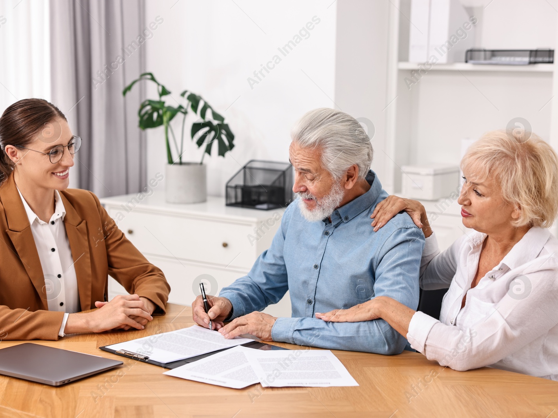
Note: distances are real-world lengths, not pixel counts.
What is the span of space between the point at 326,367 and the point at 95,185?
275cm

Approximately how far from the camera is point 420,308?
2.03 metres

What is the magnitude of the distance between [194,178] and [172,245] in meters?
0.40

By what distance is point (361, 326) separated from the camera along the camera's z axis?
1.64m

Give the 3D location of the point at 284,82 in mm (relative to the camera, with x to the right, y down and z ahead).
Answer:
(34, -730, 3611)

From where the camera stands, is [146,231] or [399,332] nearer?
[399,332]

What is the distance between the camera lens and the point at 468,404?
53.0 inches

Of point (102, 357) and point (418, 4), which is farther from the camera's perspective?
point (418, 4)

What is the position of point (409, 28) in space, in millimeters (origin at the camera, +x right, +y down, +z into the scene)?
(772, -1070, 3709)

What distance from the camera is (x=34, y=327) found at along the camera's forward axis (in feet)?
5.60

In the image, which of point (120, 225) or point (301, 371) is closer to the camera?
point (301, 371)

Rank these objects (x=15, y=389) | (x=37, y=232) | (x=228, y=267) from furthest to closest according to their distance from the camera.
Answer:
1. (x=228, y=267)
2. (x=37, y=232)
3. (x=15, y=389)

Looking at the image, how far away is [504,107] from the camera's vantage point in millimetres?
3520

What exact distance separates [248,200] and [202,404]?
2.33 m

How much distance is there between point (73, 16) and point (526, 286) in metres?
3.12

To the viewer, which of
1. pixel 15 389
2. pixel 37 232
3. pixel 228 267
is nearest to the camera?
pixel 15 389

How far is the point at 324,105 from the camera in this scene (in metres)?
3.46

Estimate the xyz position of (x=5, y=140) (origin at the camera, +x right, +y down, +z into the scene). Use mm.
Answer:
(-870, -217, 2009)

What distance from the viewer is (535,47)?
3390mm

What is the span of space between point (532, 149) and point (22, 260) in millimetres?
1489

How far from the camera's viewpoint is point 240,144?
384cm

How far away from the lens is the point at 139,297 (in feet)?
6.27

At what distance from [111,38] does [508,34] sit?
2362mm
